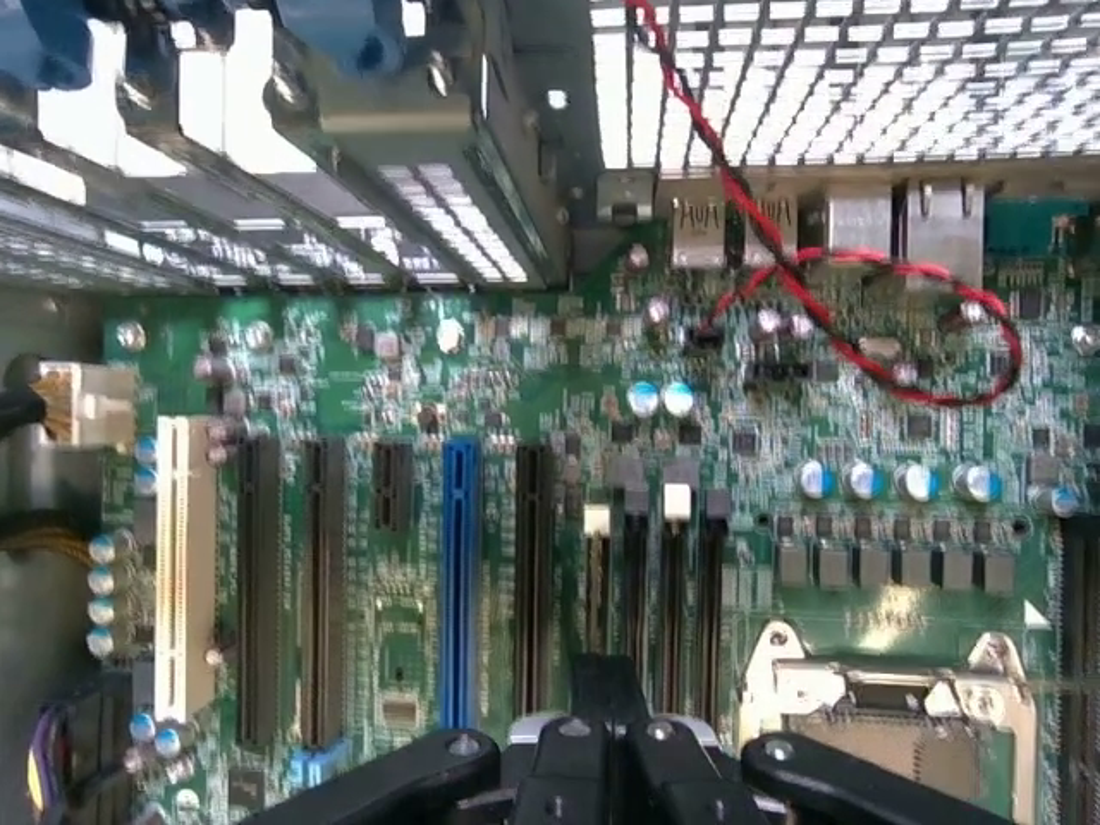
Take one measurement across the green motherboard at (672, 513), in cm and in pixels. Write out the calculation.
Physical size ≈ 27.3 cm
Edges: (103, 513), (1049, 513)
Size in pixels = 1049 - 103 = 946 px
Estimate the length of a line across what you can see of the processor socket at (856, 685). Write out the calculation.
Physical size ≈ 7.6 cm
Edges: (753, 656), (1036, 736)
Size in pixels = √((1036 - 753)² + (736 - 656)²) = 294 px
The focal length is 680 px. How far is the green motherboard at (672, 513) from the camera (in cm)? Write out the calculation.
Depth = focal length · physical size / size in pixels = 680 · 27.3 / 946 = 19.6 cm
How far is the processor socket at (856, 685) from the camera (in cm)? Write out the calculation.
Depth = focal length · physical size / size in pixels = 680 · 7.6 / 294 = 17.6 cm
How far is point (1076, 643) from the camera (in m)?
0.17
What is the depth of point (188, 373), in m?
0.20
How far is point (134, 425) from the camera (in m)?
0.21
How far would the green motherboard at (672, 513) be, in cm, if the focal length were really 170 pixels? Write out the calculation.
Depth = focal length · physical size / size in pixels = 170 · 27.3 / 946 = 4.9 cm
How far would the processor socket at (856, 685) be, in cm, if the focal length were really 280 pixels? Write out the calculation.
Depth = focal length · physical size / size in pixels = 280 · 7.6 / 294 = 7.2 cm
